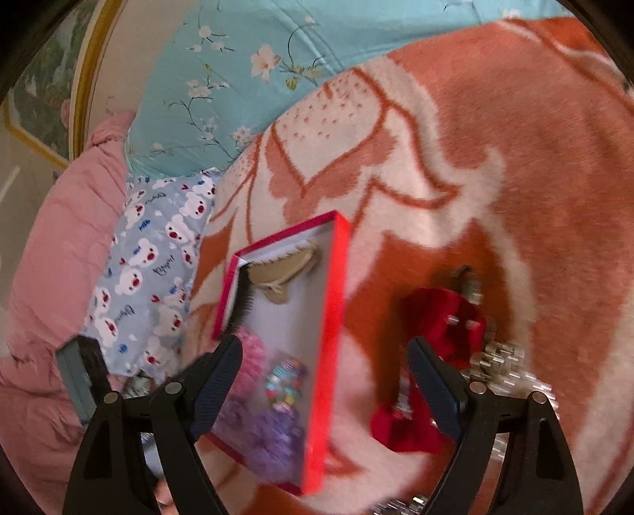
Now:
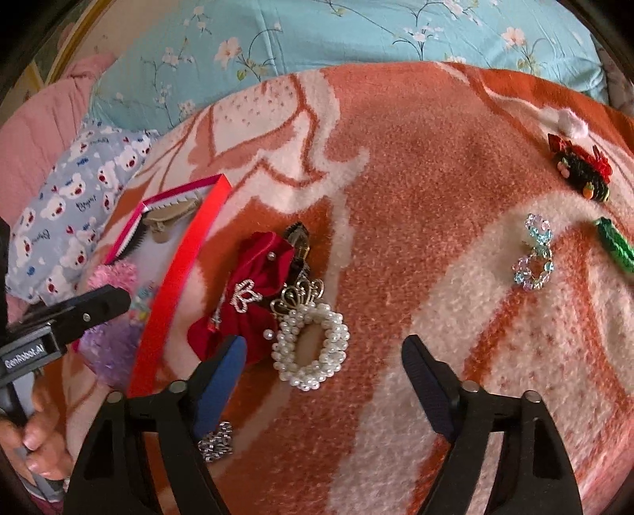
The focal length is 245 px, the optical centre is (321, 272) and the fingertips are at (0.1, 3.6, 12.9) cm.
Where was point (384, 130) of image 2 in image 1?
[501, 119]
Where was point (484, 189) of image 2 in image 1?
[629, 195]
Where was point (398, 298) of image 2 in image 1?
[590, 352]
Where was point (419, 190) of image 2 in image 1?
[576, 203]
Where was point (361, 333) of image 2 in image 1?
[564, 399]
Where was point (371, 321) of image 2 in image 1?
[572, 384]
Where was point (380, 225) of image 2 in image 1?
[555, 258]
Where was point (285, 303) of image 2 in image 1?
[480, 374]
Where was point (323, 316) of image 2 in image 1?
[532, 388]
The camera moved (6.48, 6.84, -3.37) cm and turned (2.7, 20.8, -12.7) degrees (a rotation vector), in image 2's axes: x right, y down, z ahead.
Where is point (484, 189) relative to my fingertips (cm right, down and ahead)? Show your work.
In image 1: (629, 195)
Lens distortion: too large to triangulate
Estimated depth ~ 17.2 cm
Right of the camera ~ 14.3 cm
Down from the camera ~ -7.3 cm
From the fingertips = (right, down, depth) - fingertips = (14.3, -7.3, 17.2) - (0.1, 3.6, 12.9) = (14.2, -10.9, 4.3) cm
Between the fingers? no
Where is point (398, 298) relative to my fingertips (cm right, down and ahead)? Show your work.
In image 1: (590, 352)
Lens distortion: too large to triangulate
Estimated depth ~ 15.4 cm
Right of the camera ~ 5.0 cm
Down from the camera ~ 1.7 cm
From the fingertips = (right, down, depth) - fingertips = (5.0, 1.7, 15.4) - (0.1, 3.6, 12.9) = (4.9, -1.9, 2.5) cm
Between the fingers? no
